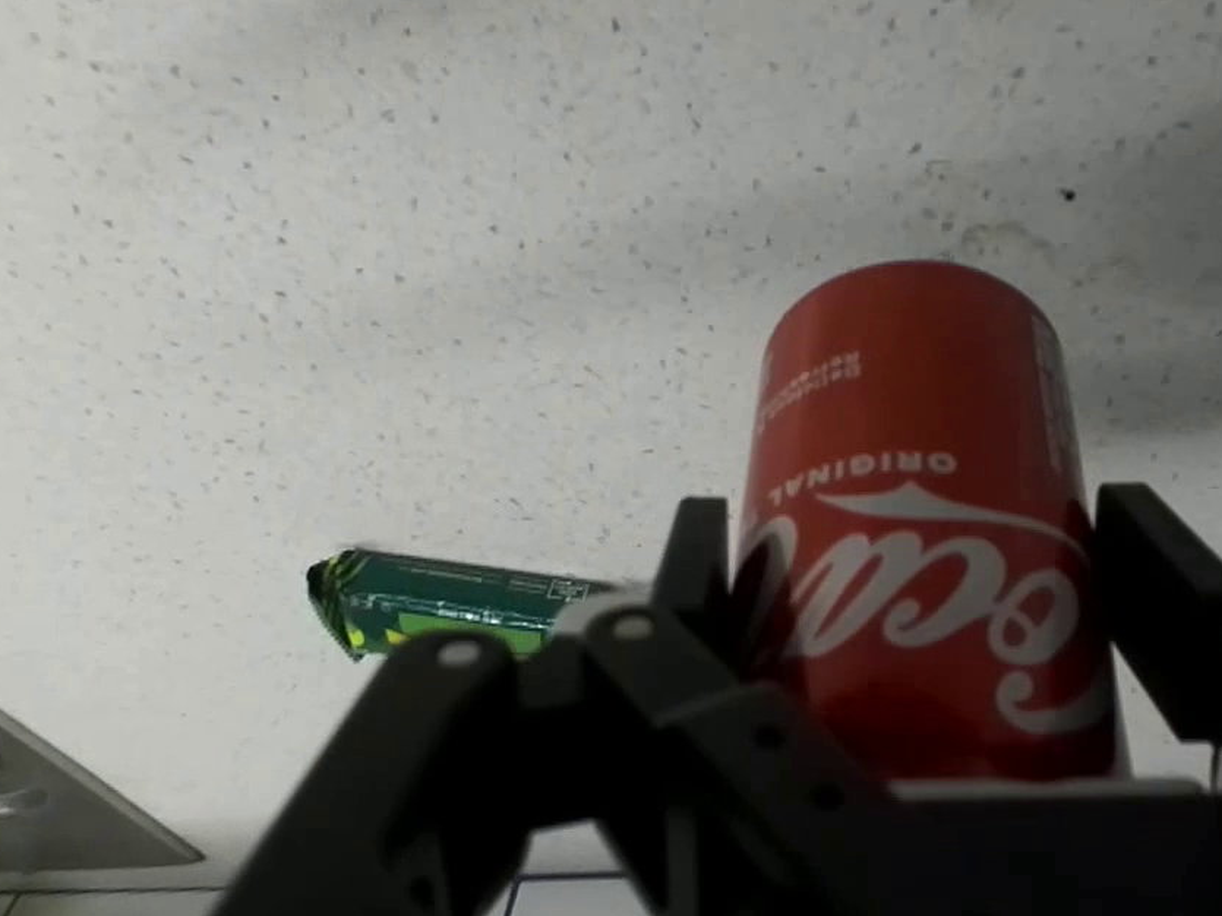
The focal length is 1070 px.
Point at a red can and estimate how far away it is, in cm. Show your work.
Position in the image: (915, 505)
Edges: (742, 551), (1085, 507)
Size in pixels = √((1085 - 742)² + (551 - 507)²) = 346 px
Physical size ≈ 5.0 cm
Distance from the camera = focal length × physical size / size in pixels = 1070 × 5.0 / 346 = 15.5 cm
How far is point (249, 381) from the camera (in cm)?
34.1
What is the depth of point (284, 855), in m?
0.088
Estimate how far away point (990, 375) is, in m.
0.163
